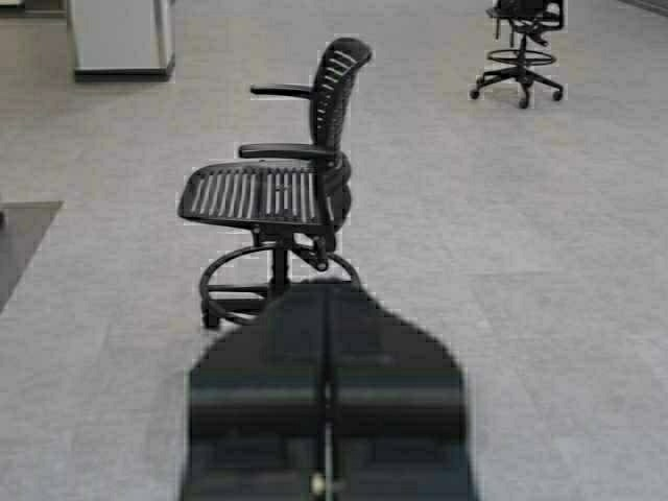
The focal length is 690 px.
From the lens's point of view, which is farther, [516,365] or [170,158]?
[170,158]

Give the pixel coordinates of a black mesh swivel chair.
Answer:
(287, 192)

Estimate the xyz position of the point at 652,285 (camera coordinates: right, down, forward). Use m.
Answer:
(1.137, 0.061, 2.470)

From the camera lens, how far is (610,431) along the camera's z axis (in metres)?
1.82

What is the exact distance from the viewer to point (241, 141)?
12.106 feet

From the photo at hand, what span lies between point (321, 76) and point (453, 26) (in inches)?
200.62

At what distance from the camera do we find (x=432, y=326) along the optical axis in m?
2.23

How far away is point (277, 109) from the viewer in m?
4.22

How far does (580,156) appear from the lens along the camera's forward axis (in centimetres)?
360.9

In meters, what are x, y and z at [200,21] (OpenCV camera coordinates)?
(-1.244, -2.321, 6.516)

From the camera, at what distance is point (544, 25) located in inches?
169.98

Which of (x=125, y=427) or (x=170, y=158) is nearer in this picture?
(x=125, y=427)

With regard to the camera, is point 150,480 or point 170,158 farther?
point 170,158

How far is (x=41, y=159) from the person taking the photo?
11.332ft

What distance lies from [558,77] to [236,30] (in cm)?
285.2

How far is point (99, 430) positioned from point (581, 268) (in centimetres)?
175.7

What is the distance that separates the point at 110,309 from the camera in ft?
7.53

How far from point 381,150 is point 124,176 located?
129.4 centimetres
